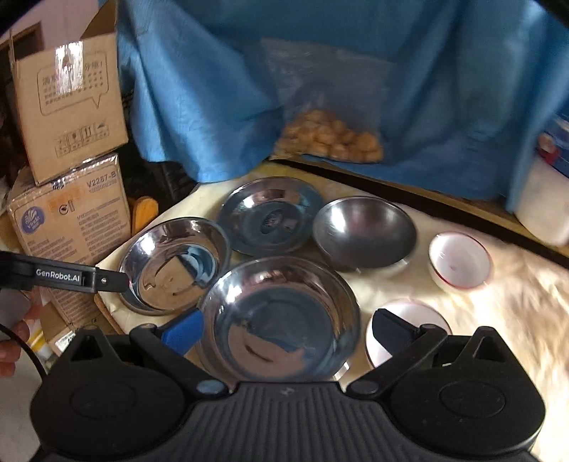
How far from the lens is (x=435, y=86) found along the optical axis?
28.4 centimetres

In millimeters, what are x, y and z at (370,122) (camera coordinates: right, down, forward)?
(130, -186, 358)

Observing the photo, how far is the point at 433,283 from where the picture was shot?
26.4 centimetres

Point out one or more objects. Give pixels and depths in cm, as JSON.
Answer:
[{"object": "deeper steel bowl", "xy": [365, 231], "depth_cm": 31.0}, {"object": "table", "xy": [498, 291], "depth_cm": 23.3}]

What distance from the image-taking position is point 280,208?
0.391 metres

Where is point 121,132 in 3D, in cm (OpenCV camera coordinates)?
(-26.3, -17.7, 33.2)

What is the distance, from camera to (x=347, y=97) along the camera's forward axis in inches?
14.29

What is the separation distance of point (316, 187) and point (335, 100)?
151mm

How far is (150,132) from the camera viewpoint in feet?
1.138

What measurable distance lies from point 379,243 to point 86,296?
19.69 inches

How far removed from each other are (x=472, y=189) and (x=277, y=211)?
28.6 centimetres

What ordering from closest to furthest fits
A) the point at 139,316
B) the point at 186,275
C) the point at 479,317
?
the point at 479,317
the point at 139,316
the point at 186,275

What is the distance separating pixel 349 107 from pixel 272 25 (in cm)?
18.4

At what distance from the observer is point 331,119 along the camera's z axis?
388 millimetres

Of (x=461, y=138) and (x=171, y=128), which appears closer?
(x=461, y=138)

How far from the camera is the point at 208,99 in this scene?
0.369 meters

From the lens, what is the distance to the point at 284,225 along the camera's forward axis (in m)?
0.363
